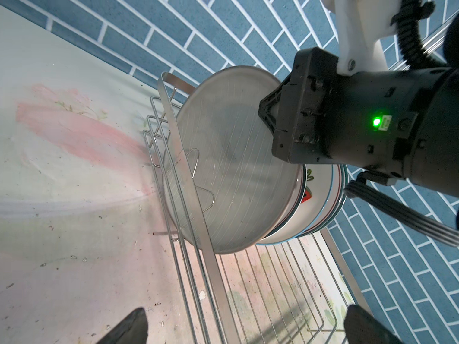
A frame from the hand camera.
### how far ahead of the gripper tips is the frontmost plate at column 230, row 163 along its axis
Something like 0.176 meters.

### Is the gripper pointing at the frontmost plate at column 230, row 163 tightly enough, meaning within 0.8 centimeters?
no

